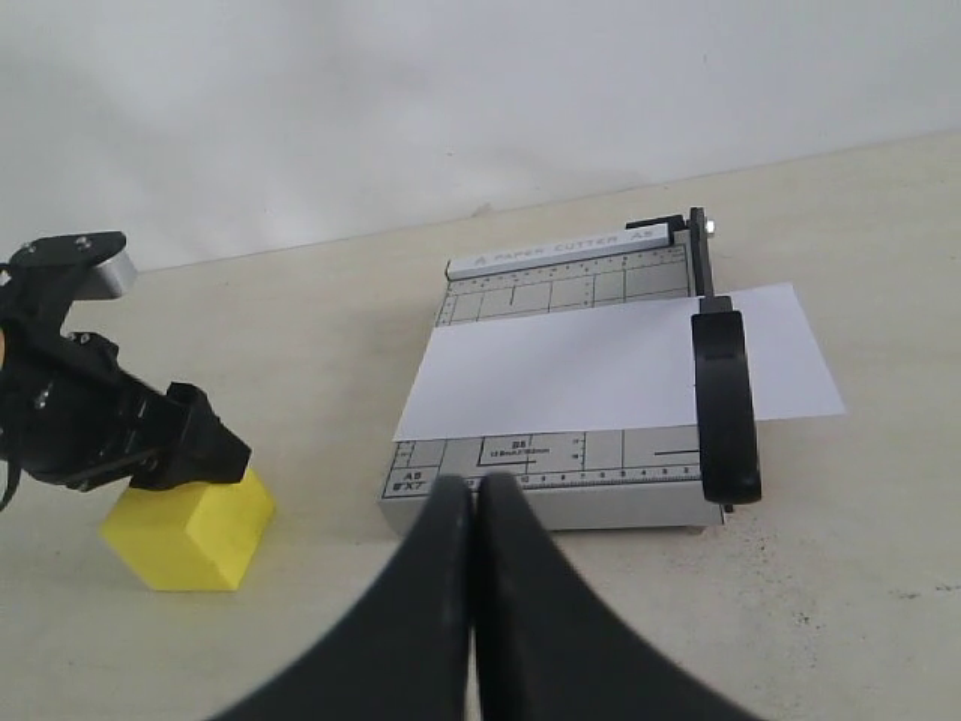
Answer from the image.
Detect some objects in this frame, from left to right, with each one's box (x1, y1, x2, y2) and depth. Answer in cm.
paper cutter: [380, 209, 725, 533], 36.1 cm
white paper sheet: [395, 284, 844, 442], 42.4 cm

